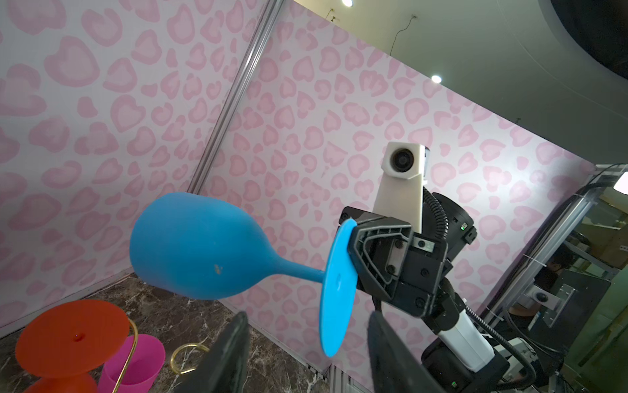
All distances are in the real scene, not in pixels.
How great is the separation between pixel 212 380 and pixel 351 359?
0.912 m

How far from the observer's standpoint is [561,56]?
1704 millimetres

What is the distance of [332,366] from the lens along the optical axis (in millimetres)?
812

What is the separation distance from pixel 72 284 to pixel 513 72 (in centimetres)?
306.2

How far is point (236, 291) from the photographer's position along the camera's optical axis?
166 mm

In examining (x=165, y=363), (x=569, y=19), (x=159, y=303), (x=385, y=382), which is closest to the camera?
(x=385, y=382)

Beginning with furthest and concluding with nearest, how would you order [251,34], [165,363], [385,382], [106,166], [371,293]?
[251,34], [165,363], [106,166], [371,293], [385,382]

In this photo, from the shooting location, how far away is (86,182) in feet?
1.494

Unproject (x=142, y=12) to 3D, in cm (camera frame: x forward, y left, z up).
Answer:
(40.3, 32.1, 32.0)

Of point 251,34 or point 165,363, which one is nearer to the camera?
point 165,363

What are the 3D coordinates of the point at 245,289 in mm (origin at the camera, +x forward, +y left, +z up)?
(168, 53, -66)

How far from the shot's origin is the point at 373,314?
9.6cm

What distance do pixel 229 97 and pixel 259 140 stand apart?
6.32 inches

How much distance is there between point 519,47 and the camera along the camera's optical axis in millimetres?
1799

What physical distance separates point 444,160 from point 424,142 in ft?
0.268

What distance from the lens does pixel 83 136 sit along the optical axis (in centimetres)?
41.2

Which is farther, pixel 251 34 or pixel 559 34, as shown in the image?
pixel 559 34

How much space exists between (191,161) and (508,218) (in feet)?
3.282

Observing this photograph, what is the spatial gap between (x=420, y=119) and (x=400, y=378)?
0.753m

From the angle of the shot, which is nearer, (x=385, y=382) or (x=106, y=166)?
(x=385, y=382)

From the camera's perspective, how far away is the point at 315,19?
2.278 feet

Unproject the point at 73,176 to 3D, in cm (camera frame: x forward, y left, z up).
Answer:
(42.7, 47.9, 3.8)

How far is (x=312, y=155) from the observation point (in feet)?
2.472
